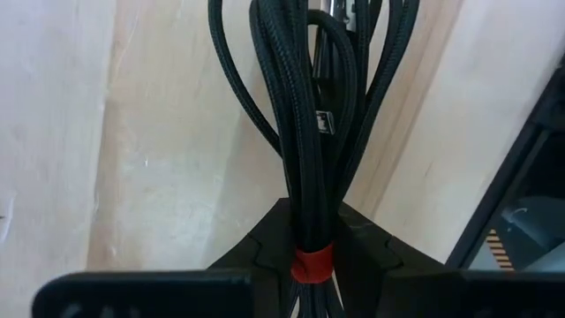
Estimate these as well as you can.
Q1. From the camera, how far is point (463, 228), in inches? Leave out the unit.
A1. 7.1

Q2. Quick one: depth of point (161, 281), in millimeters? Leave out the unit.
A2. 34

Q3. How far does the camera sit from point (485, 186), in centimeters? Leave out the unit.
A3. 17.1

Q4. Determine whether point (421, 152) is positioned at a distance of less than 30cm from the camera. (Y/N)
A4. Y

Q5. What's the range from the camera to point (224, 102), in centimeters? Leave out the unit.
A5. 11.4

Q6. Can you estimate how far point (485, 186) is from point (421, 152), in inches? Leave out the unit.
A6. 2.2

